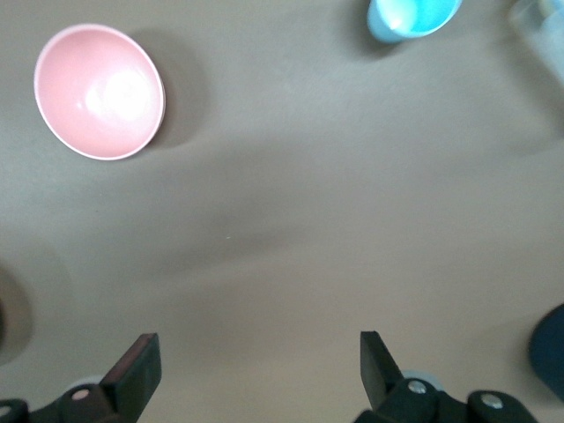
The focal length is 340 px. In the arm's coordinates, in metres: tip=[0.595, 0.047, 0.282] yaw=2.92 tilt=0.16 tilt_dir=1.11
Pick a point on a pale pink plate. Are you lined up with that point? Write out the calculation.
Pale pink plate: at (97, 83)
Spot straight below the gripper: (281, 200)
Error right in the picture ≈ -0.211 m
Error up in the picture ≈ 0.143 m
Picture right, in the arm's axes = (cos(yaw), sin(yaw)) = (cos(2.92), sin(2.92)) = (-0.976, 0.220)
Picture up, in the arm's axes = (-sin(yaw), cos(yaw)) = (-0.220, -0.976)
Move = error right · picture right + error up · picture up = -0.211 · (-0.976, 0.220) + 0.143 · (-0.220, -0.976) = (0.174, -0.186) m
New position = tip + move = (0.595, 0.047) + (0.174, -0.186) = (0.769, -0.139) m
Distance to move = √(0.174² + (-0.186)²) = 0.255 m
Lined up (within 0.02 m)? 0.255 ≥ 0.02, so no
